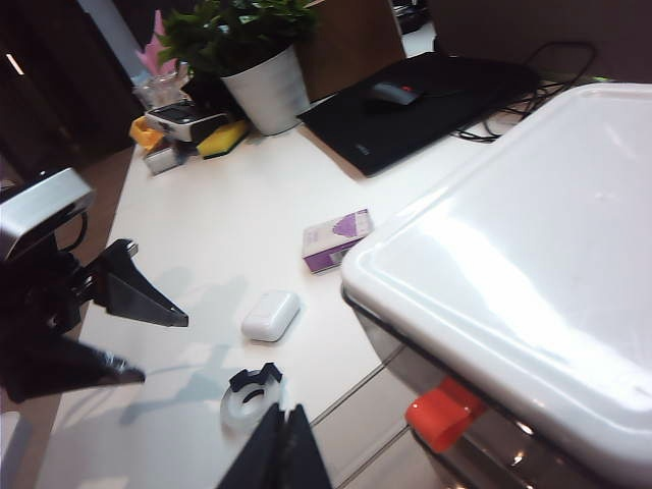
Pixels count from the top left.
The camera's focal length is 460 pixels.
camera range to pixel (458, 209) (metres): 0.191
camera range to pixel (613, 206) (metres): 0.159
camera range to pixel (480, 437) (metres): 0.163
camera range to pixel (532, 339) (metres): 0.128
